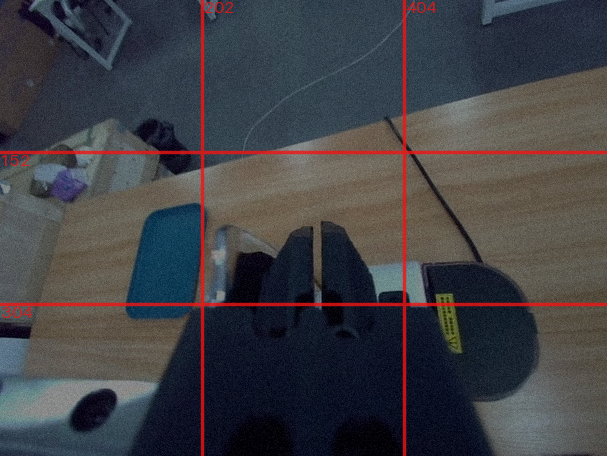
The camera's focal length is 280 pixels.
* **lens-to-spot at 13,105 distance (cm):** 300
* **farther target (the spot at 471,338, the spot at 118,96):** spot at 118,96
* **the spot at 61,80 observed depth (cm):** 326
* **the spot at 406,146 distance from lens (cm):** 46
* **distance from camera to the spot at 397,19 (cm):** 164
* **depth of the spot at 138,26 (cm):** 295
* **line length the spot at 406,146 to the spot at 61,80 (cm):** 456
